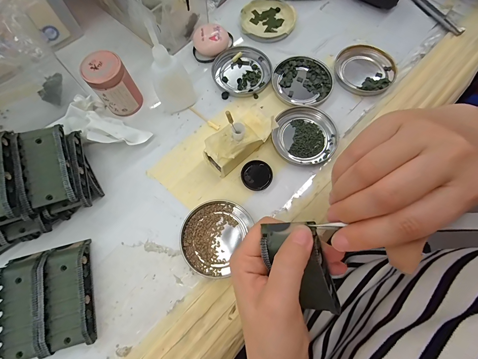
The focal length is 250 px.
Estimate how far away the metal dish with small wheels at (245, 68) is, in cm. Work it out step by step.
Endpoints: (211, 71), (272, 71)
Actual size ≈ 8.3 cm
Size in the image = 272 - 211 = 61 px
Depth = focal length · actual size / size in the image = 250 · 8.3 / 61 = 34.0 cm
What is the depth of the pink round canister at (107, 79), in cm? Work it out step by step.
Endpoints: (89, 54), (137, 111)
Actual size ≈ 9.0 cm
Size in the image = √((137 - 89)² + (111 - 54)²) = 75 px
Depth = focal length · actual size / size in the image = 250 · 9.0 / 75 = 30.0 cm
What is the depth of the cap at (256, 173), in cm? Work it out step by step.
Endpoints: (240, 175), (272, 175)
Actual size ≈ 3.8 cm
Size in the image = 272 - 240 = 32 px
Depth = focal length · actual size / size in the image = 250 · 3.8 / 32 = 29.7 cm
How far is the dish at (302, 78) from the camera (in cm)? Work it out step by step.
Endpoints: (271, 81), (333, 81)
Actual size ≈ 8.2 cm
Size in the image = 333 - 271 = 62 px
Depth = focal length · actual size / size in the image = 250 · 8.2 / 62 = 33.1 cm
